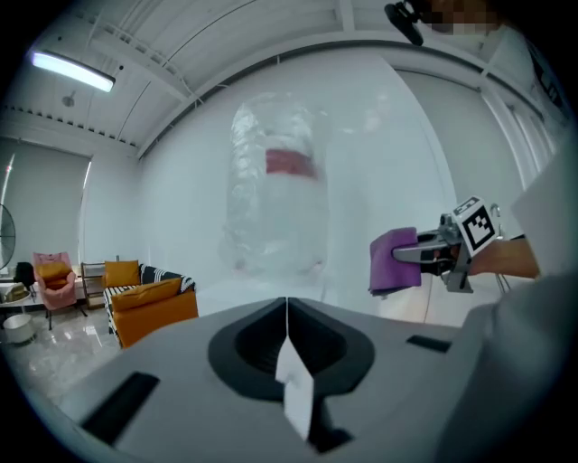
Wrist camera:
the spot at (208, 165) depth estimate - 100 centimetres
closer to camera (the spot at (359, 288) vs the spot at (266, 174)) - The spot at (266, 174)
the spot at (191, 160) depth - 110 centimetres
